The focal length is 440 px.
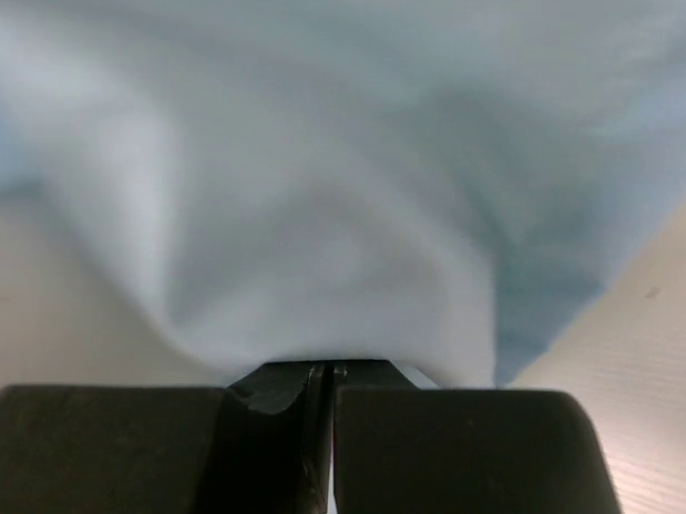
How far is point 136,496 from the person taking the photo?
29mm

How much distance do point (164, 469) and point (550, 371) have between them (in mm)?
268

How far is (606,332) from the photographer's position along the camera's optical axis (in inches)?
9.15

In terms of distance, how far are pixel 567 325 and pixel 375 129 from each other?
0.516 feet

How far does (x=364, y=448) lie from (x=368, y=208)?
0.546 feet

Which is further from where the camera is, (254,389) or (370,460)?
(254,389)

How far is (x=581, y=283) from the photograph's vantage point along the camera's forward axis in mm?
237

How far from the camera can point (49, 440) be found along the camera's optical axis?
0.032 meters

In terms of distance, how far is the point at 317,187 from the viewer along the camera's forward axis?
0.642 feet

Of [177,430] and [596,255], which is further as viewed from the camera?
[596,255]

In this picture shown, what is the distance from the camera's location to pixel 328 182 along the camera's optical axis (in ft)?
0.639

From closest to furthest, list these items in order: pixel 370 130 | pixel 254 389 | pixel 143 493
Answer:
pixel 143 493, pixel 254 389, pixel 370 130

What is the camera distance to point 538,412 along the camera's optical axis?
0.106 ft

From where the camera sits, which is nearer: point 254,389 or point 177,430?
point 177,430

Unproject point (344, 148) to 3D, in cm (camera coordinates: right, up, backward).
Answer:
(0.1, 5.0, -20.0)

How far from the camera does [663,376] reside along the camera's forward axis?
0.699 feet

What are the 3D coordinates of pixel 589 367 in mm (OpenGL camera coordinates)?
(139, -62, -239)

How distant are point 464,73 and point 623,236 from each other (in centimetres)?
12.0

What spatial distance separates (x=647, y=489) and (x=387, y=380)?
0.738ft

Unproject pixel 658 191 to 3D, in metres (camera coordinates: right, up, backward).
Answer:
(0.159, 0.033, -0.211)

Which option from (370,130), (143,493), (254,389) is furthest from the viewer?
(370,130)

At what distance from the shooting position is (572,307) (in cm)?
24.2

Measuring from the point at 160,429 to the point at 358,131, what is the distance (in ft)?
0.615
